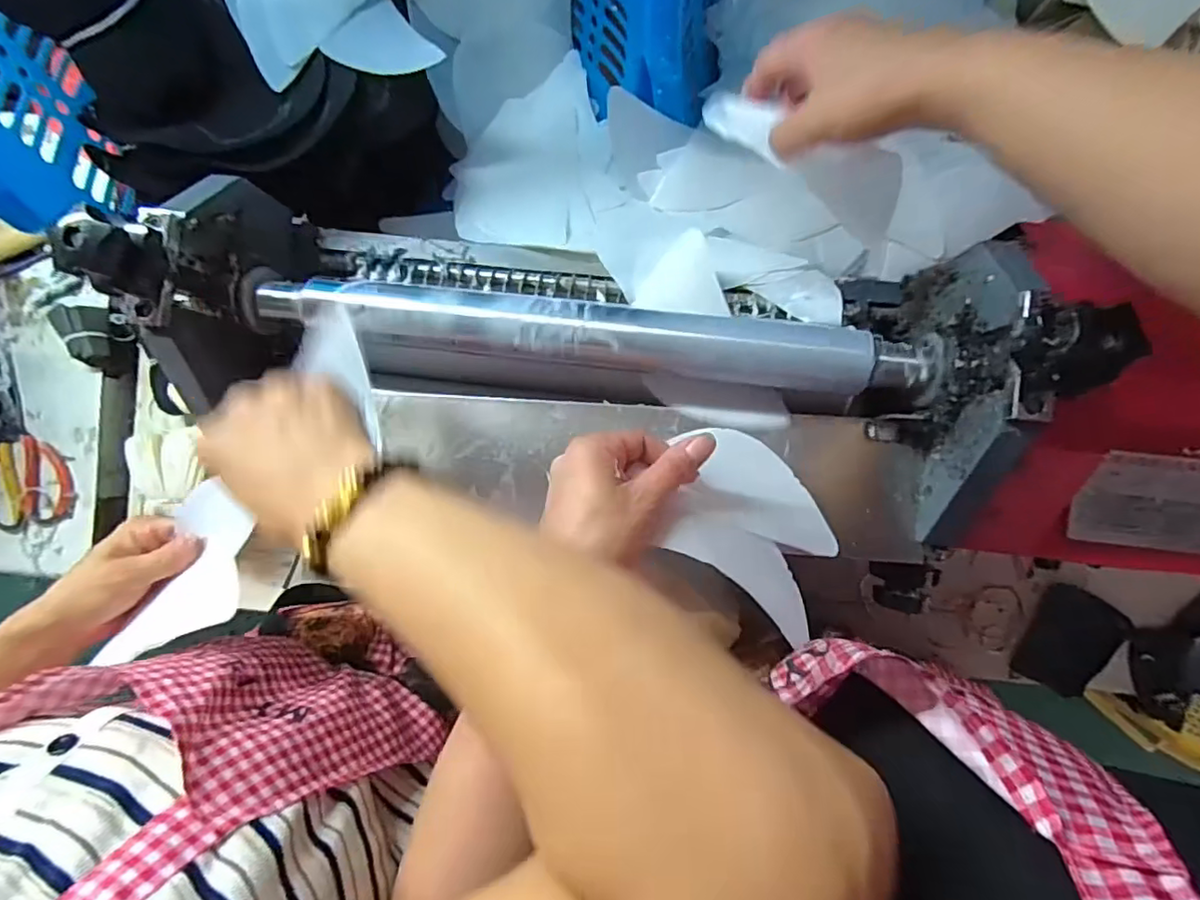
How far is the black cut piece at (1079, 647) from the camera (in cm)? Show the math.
Opposite edges: (1095, 595), (1048, 687)
True size ≈ 10.3 cm
Apparent size = √((1095 - 1048)² + (687 - 595)²) = 103 px
Focal length ≈ 580 px
Depth = focal length · true size / apparent size = 580 · 10.3 / 103 = 58.0 cm
